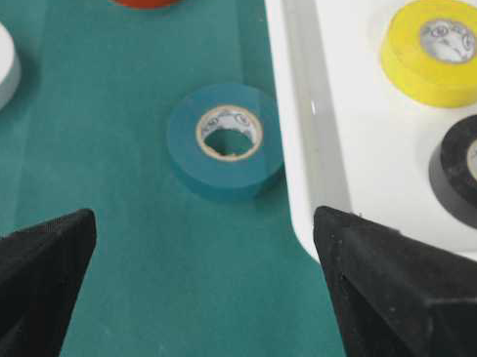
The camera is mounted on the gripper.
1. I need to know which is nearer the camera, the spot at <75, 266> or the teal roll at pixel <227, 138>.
The spot at <75, 266>
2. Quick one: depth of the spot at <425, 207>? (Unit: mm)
~353 mm
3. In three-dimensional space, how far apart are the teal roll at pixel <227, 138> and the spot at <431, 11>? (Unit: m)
~0.153 m
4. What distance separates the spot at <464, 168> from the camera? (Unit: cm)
~34.6 cm
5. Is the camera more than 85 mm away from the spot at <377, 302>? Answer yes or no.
Yes
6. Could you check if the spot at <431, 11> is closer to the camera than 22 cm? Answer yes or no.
No
